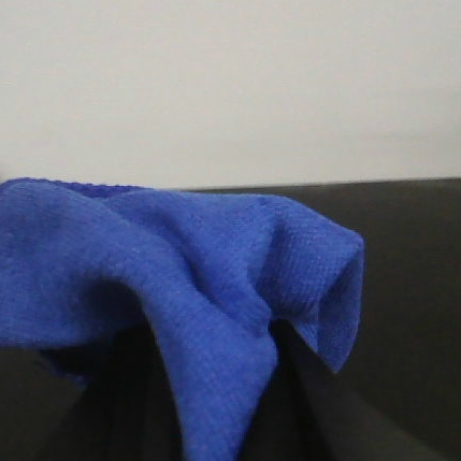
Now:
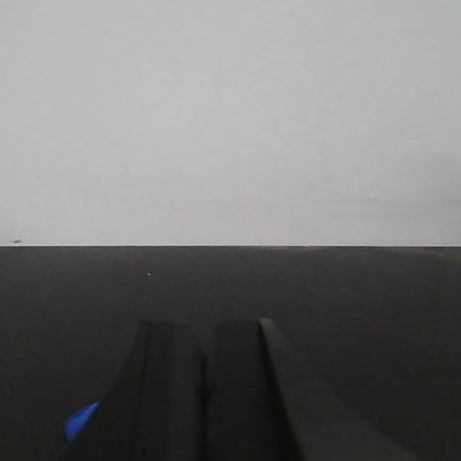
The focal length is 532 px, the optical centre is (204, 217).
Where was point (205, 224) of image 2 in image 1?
[221, 166]
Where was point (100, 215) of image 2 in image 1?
[114, 163]
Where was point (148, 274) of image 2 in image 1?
hidden
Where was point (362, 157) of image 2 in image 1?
[384, 90]
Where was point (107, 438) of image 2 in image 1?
on the gripper
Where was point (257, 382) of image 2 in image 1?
on the gripper
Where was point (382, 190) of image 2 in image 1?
[403, 124]
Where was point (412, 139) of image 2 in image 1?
[437, 68]
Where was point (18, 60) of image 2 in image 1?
[15, 5]
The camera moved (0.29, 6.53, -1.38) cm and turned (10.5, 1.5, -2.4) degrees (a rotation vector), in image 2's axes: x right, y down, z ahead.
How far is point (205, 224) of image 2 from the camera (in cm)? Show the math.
Same point in image 1: (221, 166)
Lens distortion: small
Corrected for the turn = (221, 166) rotated by (-10.5, -1.5, 2.4) degrees = (207, 264)
Shift in y = 264 - 224 = 40 px
Pixels from centre = 264 - 217 = 47 px
Depth = (focal length × move down - pixels from centre × move ahead) / shift = (532 × 6.53 - 47 × (-1.38)) / 40 = (3473.96 - (-64.86)) / 40 = 3538.82 / 40 = 88.5 cm
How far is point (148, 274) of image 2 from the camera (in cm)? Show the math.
Same point in image 1: hidden, so can't triangulate
Estimated depth ≈ 74.9 cm
